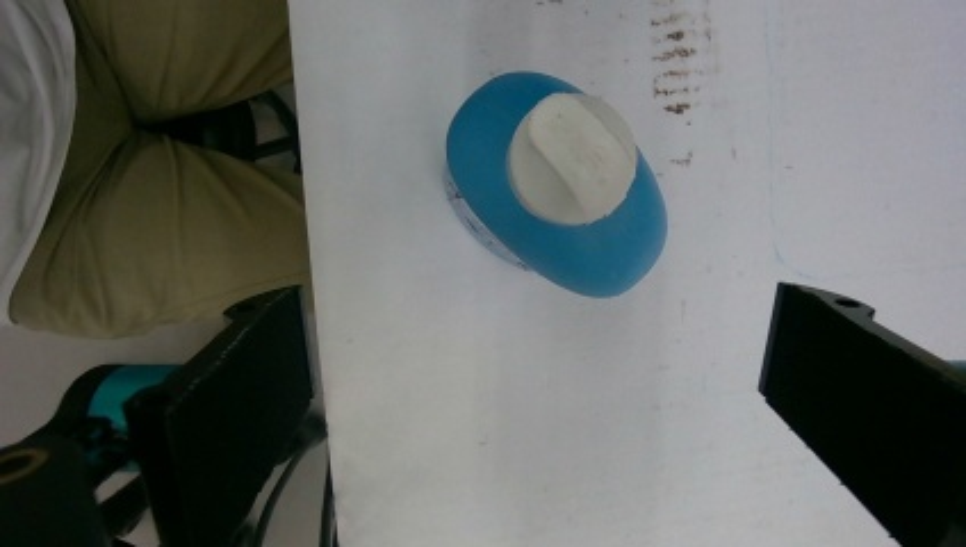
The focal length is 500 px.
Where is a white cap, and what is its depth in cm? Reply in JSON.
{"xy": [572, 162], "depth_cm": 11.6}
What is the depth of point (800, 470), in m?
0.34
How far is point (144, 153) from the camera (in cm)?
42.9
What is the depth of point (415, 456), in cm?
31.9
